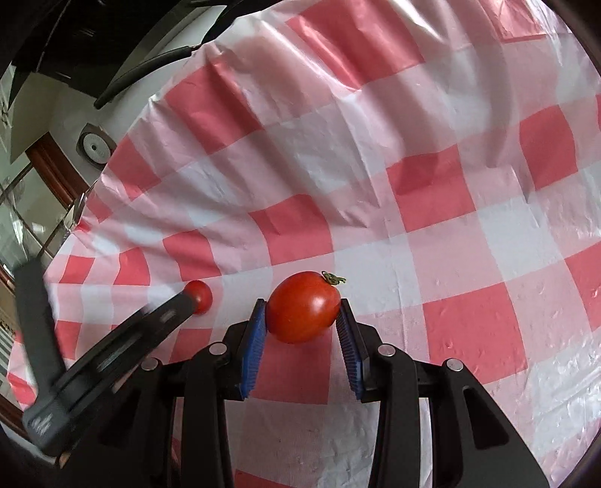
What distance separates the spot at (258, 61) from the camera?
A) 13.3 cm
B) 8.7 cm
B
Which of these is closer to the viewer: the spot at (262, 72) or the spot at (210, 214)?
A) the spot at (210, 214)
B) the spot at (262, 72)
B
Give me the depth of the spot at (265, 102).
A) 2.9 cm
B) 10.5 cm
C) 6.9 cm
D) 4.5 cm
B
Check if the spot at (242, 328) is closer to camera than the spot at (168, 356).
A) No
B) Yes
B
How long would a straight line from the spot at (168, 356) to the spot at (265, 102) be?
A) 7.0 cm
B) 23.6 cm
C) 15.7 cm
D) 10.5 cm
B
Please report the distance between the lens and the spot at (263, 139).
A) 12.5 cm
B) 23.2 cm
A
